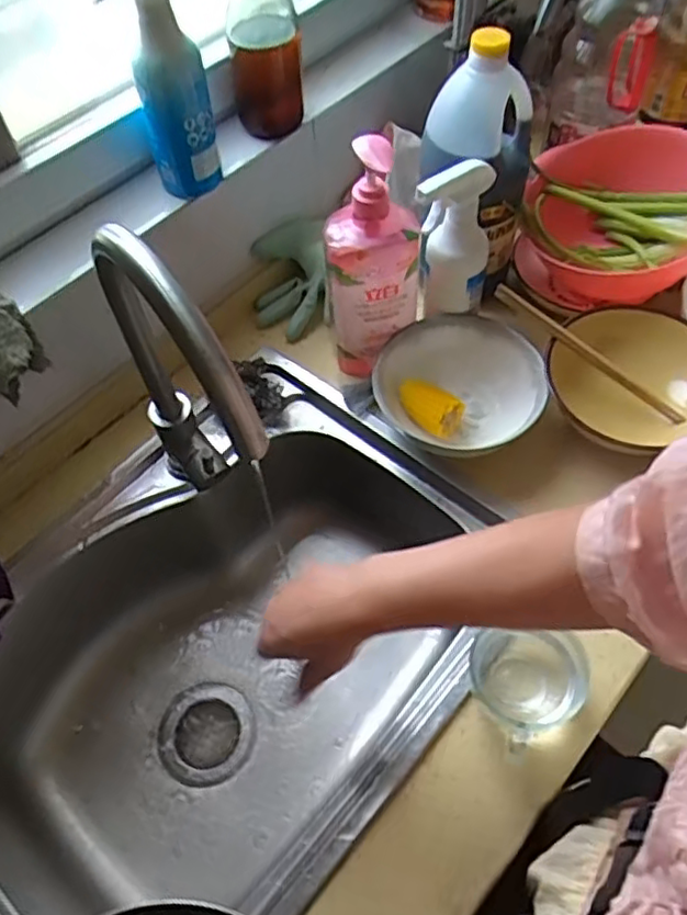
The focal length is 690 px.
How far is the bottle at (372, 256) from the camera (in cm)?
70.0
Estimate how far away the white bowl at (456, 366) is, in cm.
74.2
